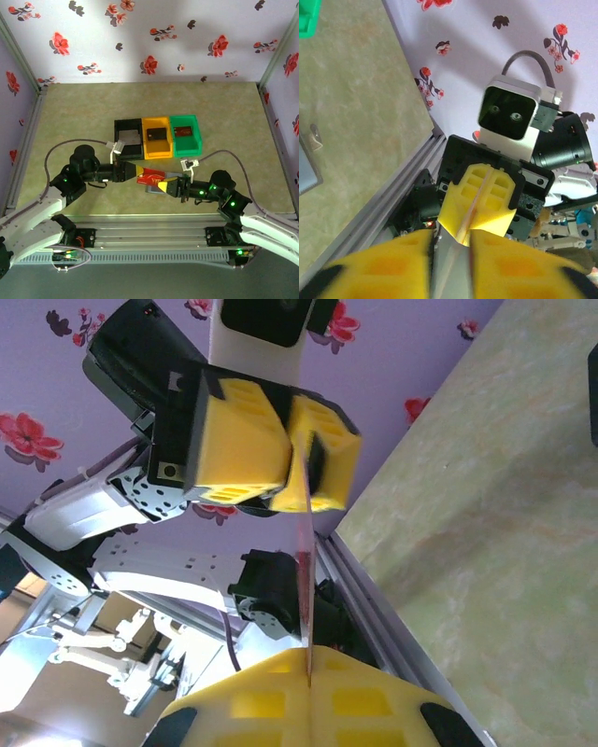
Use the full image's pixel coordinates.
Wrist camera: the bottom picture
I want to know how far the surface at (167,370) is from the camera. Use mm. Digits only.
233
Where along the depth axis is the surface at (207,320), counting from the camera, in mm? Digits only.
634
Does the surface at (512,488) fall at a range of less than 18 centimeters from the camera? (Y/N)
N.
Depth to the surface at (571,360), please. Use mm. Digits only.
388
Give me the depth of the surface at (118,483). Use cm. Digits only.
31.8
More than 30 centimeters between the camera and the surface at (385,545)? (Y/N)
Y.
